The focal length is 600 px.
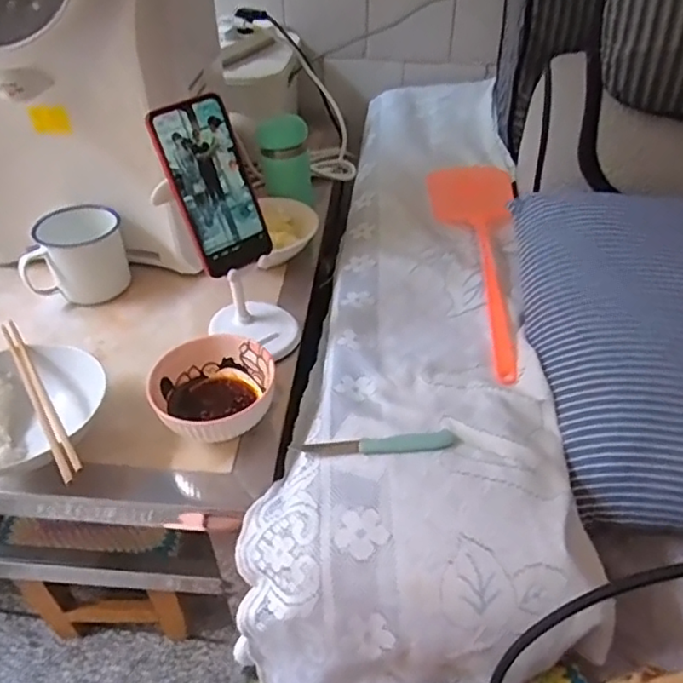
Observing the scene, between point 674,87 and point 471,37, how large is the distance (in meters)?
0.435

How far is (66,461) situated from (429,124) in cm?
79.4

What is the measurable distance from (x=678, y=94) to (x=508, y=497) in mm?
534

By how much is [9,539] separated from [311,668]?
465 mm

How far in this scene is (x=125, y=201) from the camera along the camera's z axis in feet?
2.404

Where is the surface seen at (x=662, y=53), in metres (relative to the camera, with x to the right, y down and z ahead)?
(0.356, -0.320, 0.664)

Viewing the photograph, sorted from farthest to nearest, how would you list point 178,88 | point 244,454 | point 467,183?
point 467,183 → point 178,88 → point 244,454

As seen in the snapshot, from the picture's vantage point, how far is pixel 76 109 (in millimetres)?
653

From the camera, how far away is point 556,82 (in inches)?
31.68

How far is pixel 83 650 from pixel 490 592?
764 millimetres

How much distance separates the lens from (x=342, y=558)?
45.3 cm

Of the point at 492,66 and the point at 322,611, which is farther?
the point at 492,66

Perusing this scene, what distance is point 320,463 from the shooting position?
1.681 feet

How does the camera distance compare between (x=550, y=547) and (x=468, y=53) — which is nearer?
(x=550, y=547)

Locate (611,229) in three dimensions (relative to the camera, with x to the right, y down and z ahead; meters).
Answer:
(0.370, -0.153, 0.818)

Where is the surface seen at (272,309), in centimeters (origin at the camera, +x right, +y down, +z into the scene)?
(-8.2, -3.8, 70.2)

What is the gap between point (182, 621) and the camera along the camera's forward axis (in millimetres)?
900

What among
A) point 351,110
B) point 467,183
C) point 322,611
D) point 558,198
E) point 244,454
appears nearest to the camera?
point 322,611

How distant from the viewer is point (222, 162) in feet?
1.886

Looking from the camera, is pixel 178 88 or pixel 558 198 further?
pixel 558 198

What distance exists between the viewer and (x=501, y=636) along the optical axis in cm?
44.6

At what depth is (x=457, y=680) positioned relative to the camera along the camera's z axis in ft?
1.607

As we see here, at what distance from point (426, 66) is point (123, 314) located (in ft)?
2.338
